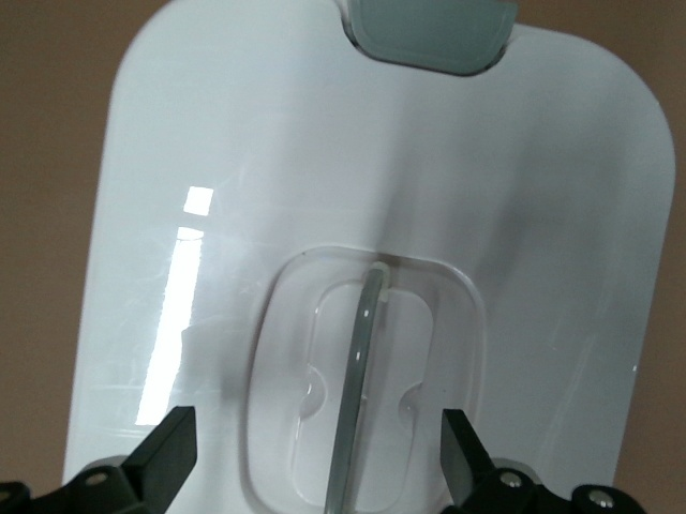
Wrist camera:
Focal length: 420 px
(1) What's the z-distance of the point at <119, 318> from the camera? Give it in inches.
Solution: It's about 8.7 inches away.
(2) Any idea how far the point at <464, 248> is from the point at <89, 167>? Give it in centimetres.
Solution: Best guess: 20.9 centimetres.
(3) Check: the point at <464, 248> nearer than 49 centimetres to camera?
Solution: Yes
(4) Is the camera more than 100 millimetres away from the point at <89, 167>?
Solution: Yes
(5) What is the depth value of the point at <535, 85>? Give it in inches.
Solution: The point at <535, 85> sits about 8.8 inches away.
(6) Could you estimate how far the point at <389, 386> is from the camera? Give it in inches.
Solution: Roughly 9.5 inches from the viewpoint.
